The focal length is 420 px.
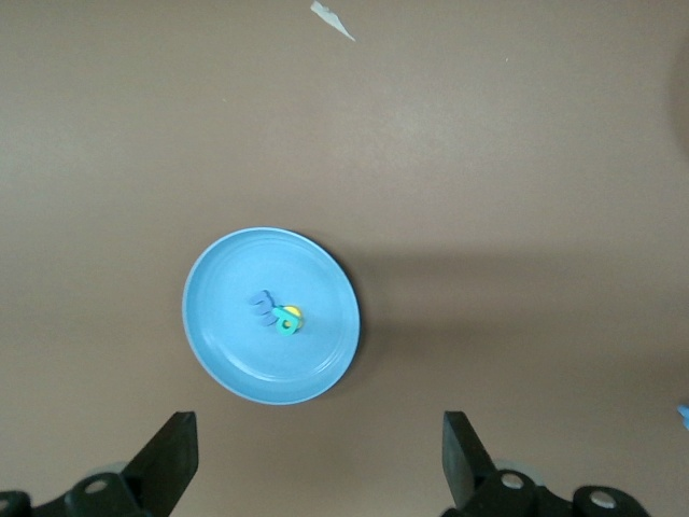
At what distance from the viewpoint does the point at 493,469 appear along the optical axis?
0.115 meters

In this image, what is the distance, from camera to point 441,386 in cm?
45.4

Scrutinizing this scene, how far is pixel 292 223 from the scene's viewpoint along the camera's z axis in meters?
0.449

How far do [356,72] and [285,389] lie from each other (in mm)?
344

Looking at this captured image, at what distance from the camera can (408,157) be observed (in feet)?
1.373

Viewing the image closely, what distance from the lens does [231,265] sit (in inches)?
17.99

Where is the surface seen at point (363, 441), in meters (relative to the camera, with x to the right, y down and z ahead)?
(0.018, 0.205, 0.480)

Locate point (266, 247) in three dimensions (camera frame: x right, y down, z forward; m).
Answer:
(-0.087, -0.017, 0.447)

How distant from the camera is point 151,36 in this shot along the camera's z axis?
43.7 cm

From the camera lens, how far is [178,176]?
0.459 metres

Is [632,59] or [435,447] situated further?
[435,447]

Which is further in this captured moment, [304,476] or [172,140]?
[304,476]

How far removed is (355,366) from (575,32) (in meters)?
0.392

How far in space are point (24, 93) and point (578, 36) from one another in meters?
0.586

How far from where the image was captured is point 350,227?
17.31 inches

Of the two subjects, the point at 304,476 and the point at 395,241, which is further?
the point at 304,476

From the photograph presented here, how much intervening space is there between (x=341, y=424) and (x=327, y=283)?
169 millimetres

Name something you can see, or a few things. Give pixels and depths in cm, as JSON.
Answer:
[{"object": "blue plate", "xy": [221, 345], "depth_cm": 47.4}]
